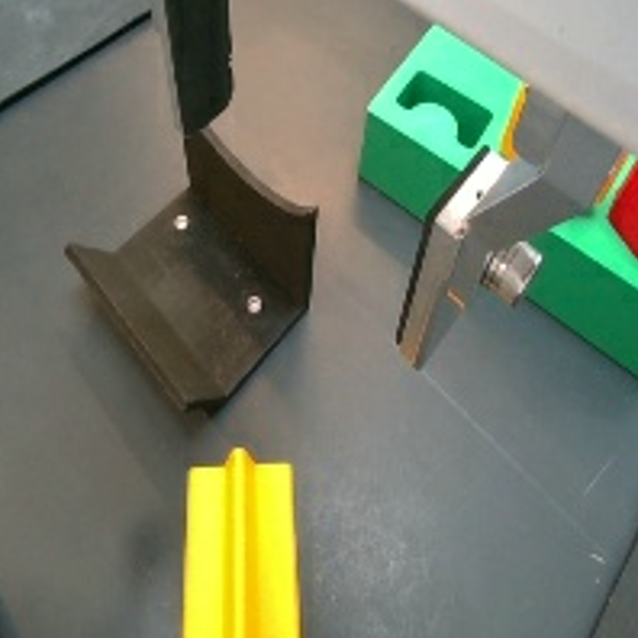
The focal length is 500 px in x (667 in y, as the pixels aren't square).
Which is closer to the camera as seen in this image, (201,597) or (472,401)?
(201,597)

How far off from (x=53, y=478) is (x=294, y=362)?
6.06 inches

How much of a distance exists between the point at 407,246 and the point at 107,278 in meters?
0.210

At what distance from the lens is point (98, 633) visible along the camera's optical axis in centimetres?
25.1

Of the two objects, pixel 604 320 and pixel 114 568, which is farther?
pixel 604 320

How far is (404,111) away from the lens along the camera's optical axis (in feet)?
1.191

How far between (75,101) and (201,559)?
329mm

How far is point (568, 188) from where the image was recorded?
99 millimetres

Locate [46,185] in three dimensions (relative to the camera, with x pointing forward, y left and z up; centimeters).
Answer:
(37.4, 21.3, 7.9)

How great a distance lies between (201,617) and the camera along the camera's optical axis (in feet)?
0.743

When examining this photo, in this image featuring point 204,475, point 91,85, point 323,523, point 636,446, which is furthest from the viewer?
point 91,85

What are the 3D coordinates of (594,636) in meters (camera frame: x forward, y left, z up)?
(0.266, -0.138, -0.120)

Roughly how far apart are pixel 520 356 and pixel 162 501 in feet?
0.778

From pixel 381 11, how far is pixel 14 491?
44.9 cm

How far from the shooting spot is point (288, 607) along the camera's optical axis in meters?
0.232

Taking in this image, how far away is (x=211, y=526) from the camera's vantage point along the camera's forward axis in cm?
24.4

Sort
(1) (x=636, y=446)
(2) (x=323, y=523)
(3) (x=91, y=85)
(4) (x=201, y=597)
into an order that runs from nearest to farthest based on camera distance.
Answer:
(4) (x=201, y=597) < (2) (x=323, y=523) < (1) (x=636, y=446) < (3) (x=91, y=85)

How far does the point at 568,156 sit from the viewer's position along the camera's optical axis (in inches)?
3.80

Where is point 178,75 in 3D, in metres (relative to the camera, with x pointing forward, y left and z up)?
(0.152, 0.044, 0.057)

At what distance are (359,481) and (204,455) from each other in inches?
3.61

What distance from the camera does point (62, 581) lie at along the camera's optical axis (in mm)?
260

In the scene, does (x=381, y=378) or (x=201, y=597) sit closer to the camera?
(x=201, y=597)

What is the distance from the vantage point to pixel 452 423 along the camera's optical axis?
1.042ft
